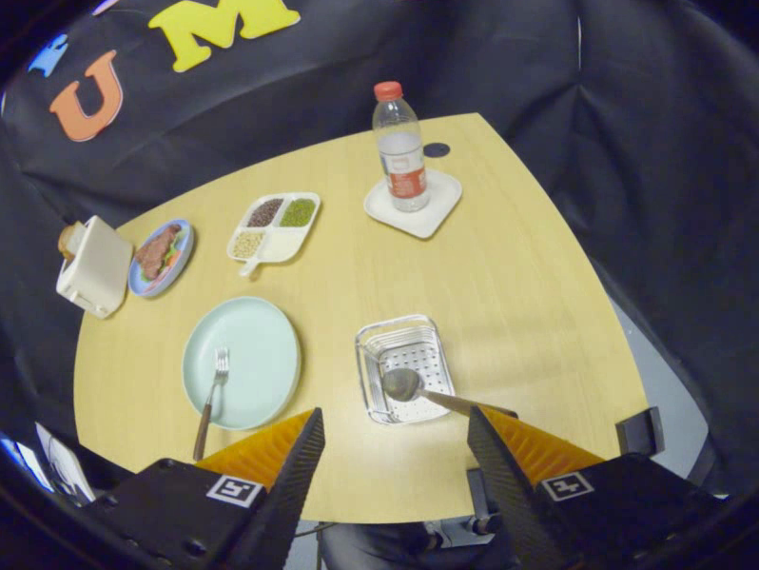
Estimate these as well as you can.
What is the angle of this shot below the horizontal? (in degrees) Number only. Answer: 59
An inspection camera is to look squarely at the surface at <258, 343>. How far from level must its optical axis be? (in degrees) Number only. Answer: 86
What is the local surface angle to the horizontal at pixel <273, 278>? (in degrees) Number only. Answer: 0
